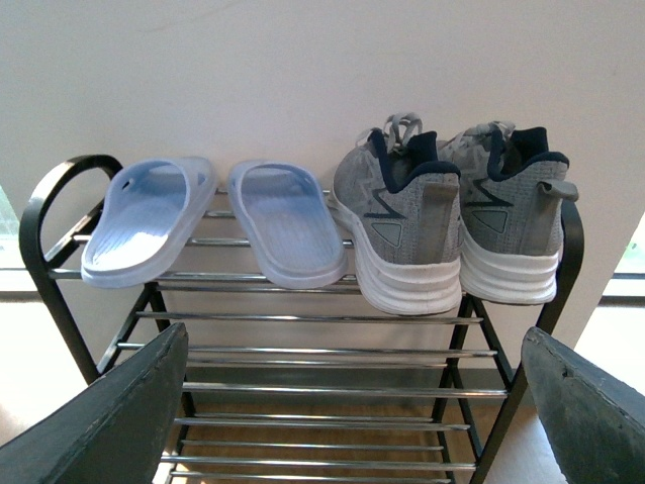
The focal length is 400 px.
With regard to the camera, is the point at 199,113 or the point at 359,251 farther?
the point at 199,113

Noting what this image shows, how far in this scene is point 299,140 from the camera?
50.3cm

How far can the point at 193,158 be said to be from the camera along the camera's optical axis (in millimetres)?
485

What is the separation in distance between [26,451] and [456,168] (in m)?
0.240

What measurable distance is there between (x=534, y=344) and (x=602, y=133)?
1.731ft

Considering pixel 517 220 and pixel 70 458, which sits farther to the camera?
pixel 517 220

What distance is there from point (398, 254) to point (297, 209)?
0.173m

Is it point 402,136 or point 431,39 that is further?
point 431,39

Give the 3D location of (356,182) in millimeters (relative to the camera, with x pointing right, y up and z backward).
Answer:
(30, 54, -364)

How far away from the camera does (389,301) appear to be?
0.943 feet

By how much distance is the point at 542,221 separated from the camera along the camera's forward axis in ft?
0.880

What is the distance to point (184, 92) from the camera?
0.470 meters

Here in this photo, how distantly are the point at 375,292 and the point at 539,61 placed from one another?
1.164ft

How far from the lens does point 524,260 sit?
282 millimetres

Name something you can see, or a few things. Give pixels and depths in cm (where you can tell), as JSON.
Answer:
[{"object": "sandals", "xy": [259, 215], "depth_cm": 40.7}, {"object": "rack", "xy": [303, 354]}]

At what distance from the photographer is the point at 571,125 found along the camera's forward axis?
0.493 meters

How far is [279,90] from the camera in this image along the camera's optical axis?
0.470m

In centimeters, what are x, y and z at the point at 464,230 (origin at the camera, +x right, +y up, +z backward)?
(11.0, 0.9, -31.2)
